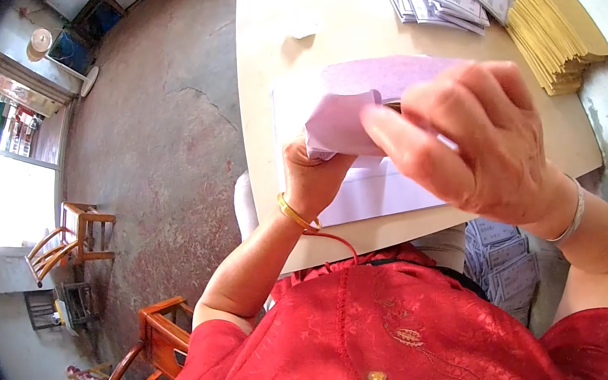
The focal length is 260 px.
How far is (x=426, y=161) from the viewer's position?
0.092m

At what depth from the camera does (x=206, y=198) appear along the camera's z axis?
4.068 feet

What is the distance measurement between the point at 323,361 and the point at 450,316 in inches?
5.05

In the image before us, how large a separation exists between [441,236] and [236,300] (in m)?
0.439

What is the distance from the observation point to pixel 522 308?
704mm

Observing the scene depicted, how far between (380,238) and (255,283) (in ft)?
0.702

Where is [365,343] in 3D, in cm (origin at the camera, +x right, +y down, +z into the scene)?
(5.0, 13.9, 19.8)

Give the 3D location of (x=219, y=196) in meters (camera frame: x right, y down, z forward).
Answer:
(-0.420, 0.030, 1.228)

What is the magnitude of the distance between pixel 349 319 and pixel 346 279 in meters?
0.067

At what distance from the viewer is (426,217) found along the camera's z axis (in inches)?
15.39

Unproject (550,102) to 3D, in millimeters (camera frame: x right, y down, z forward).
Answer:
(544, -215, 357)

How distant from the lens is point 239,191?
0.635 m

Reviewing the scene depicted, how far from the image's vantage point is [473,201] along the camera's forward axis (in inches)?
4.05

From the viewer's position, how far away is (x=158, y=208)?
4.394ft

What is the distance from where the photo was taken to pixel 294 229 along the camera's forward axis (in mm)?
295

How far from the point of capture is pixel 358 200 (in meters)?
0.406
